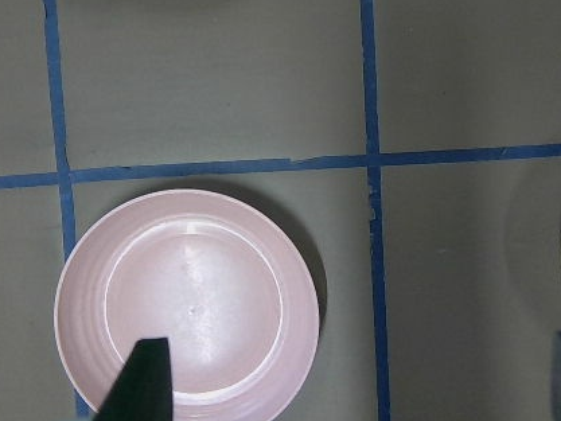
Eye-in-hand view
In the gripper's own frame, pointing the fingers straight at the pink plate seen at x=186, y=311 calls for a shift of 0.11 m left and 0.13 m down.
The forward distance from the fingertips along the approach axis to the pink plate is 0.33 m.
